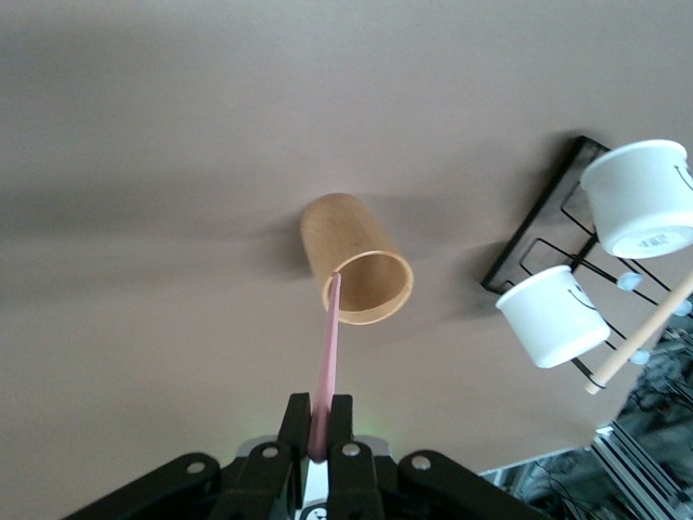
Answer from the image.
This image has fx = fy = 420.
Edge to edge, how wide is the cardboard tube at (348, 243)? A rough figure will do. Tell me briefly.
roughly 3 inches
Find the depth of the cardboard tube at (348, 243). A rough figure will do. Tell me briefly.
Estimated at 14 inches.
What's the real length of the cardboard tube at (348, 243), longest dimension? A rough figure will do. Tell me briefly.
5 inches.
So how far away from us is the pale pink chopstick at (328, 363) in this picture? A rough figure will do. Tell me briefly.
8 inches, roughly.
